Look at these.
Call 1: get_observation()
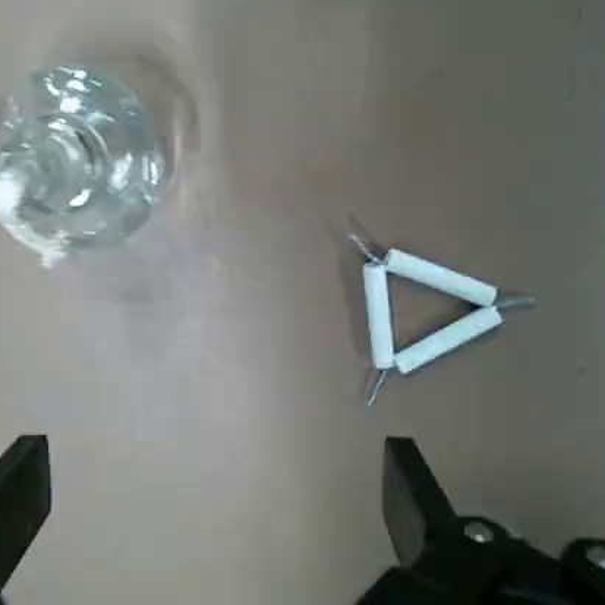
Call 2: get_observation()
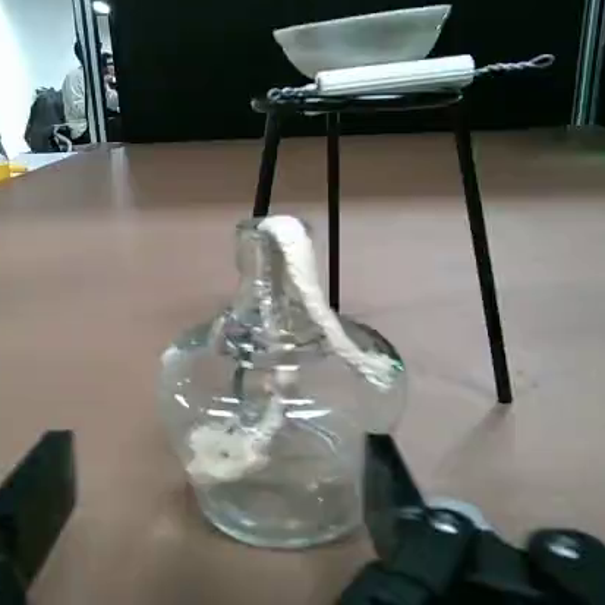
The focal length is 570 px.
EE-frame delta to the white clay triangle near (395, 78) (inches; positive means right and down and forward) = [+2.3, -4.2, +2.1]
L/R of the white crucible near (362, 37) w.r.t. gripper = right
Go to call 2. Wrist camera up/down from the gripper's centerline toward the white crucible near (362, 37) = up
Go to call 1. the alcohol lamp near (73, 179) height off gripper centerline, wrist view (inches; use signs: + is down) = -2.9
